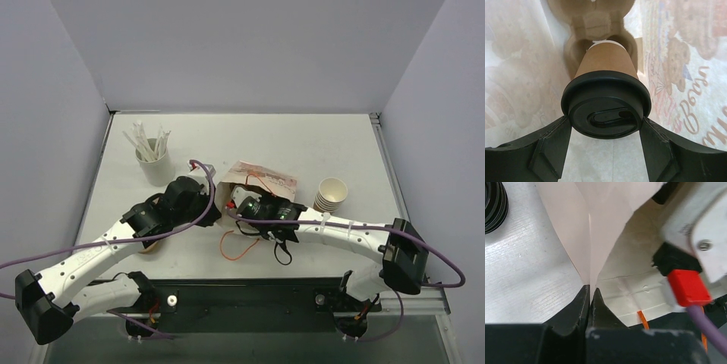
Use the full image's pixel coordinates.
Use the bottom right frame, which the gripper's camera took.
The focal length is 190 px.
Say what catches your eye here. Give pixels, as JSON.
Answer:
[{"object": "bag", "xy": [584, 222]}]

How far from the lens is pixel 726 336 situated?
1.625 feet

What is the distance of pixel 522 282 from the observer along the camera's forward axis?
286mm

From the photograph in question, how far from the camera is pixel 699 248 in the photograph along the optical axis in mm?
96

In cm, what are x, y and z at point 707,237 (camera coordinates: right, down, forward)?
(4.8, -1.7, 9.1)

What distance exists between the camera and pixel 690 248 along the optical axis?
0.099 metres

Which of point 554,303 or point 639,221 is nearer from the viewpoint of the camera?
point 639,221

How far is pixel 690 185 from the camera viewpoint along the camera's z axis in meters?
0.088

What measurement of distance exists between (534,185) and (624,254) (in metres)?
0.172

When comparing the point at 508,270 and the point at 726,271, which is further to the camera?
the point at 508,270

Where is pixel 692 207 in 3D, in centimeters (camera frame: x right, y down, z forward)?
(3.9, -3.0, 8.7)

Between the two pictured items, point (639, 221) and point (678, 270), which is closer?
point (678, 270)

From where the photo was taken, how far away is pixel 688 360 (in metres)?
0.031

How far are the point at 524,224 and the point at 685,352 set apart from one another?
295 millimetres

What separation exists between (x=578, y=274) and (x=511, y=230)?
122mm

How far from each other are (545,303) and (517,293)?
0.146ft

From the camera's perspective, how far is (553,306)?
309mm

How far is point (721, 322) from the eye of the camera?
478mm
